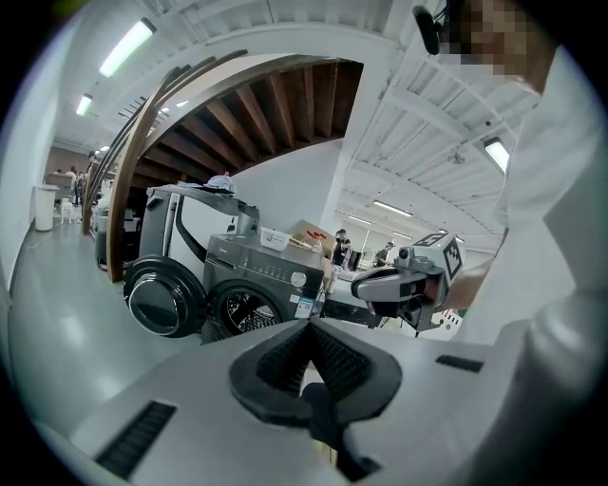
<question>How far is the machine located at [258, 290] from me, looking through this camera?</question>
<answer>0.63 meters.</answer>
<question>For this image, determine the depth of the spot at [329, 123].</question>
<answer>1.51 meters.</answer>
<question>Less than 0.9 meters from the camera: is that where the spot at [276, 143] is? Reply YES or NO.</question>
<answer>NO.</answer>
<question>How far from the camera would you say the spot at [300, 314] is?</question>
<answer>0.63 meters.</answer>
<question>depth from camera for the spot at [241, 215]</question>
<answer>1.50 meters.</answer>
